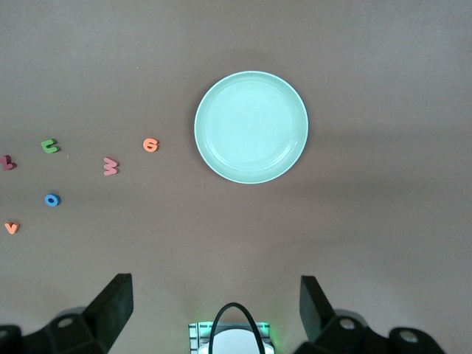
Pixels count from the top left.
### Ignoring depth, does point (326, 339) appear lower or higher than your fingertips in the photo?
lower

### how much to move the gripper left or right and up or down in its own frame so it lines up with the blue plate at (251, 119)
1.6 inches right and 4.8 inches up

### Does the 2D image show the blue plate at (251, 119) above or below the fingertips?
above

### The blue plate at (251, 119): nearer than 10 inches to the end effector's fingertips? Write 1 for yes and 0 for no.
0

